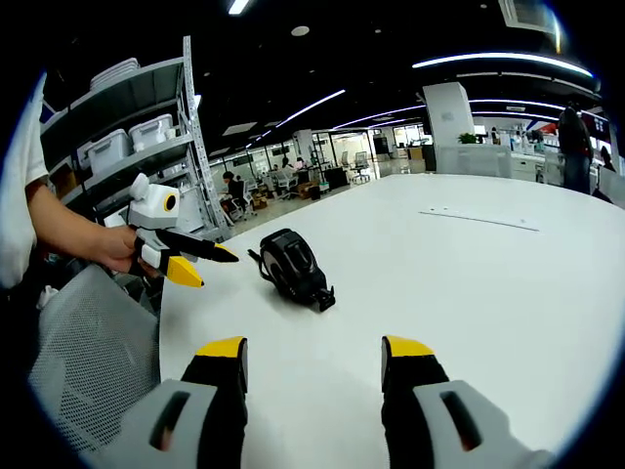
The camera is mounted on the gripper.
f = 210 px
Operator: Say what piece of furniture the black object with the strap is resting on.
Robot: A white table
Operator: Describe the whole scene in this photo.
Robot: A wide-angle view looks across a white table in an open-plan office, with a black object on the table and a thin, light-coloured strip farther back. Yellow-tipped gripper fingers reach in at the bottom, and a person at the left holds another gripper with yellow tips. Metal shelves with bins stand at the left, and people, desks and chairs are visible in the background.
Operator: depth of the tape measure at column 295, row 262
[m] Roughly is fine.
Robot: Maybe 0.2 m.
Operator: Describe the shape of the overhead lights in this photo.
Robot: Mostly long, thin strips
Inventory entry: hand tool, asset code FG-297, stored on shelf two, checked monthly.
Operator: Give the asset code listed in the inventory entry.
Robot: FG-297
